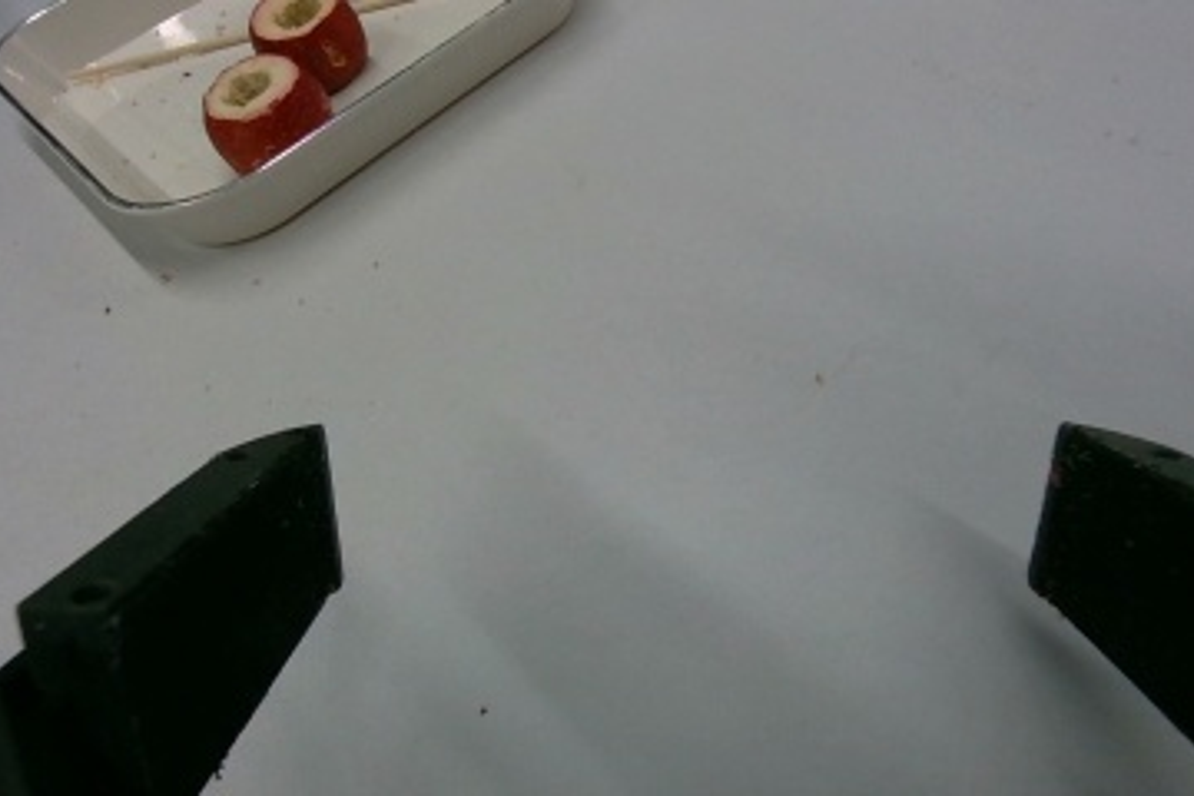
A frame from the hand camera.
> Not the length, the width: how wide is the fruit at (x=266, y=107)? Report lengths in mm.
The span of the fruit at (x=266, y=107) from edge to edge is 28 mm.
